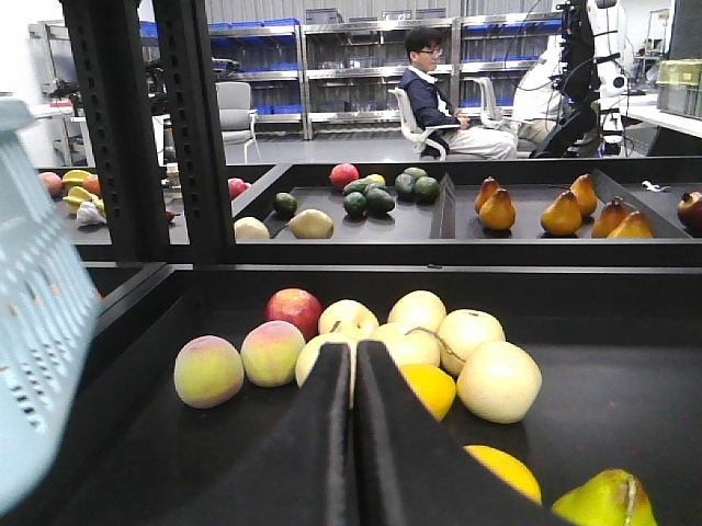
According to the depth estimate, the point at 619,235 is 94.1 cm from the camera.
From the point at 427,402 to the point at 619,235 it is 59.0 cm.
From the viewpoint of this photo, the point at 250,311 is 83.7 cm away.
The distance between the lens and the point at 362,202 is 127.3 cm.
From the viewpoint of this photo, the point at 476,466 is 7.4 cm away.
